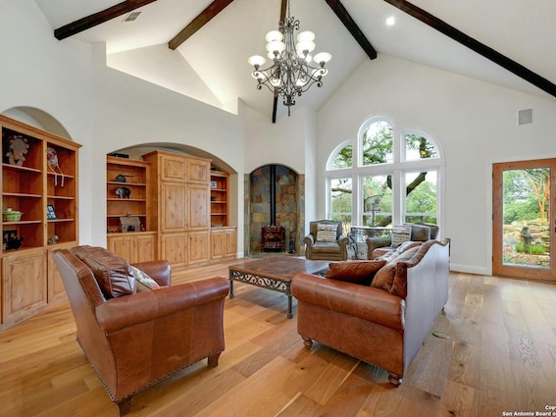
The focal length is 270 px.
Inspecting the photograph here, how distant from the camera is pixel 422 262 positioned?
2073mm

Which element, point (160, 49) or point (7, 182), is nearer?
point (7, 182)

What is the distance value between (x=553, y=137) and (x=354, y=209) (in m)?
3.49

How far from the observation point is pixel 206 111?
5757 mm

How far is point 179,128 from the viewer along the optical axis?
528cm

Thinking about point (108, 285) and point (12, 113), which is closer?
point (108, 285)

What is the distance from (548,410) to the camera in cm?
162

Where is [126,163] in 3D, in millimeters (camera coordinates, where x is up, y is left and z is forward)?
(819, 2763, 4774)

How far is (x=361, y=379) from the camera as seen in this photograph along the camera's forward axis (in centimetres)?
190

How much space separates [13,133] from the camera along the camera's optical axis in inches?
118

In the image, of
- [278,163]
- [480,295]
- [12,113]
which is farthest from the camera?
[278,163]

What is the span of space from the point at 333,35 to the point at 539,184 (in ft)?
14.6

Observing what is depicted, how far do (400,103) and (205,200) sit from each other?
4636mm

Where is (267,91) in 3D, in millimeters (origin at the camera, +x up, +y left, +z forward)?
(2704, 256, 6164)

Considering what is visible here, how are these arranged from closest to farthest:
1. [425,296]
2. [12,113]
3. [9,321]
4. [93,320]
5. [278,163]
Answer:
[93,320]
[425,296]
[9,321]
[12,113]
[278,163]

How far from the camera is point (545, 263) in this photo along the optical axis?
14.5ft

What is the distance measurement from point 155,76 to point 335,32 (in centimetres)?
367

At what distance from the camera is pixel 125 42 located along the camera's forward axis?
457 cm

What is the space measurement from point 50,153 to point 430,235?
6103 millimetres

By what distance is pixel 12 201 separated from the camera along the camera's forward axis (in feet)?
10.3

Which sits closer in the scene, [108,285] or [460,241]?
[108,285]

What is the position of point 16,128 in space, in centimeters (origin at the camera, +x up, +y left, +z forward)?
(83, 272, 270)

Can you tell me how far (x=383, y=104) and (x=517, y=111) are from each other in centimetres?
226
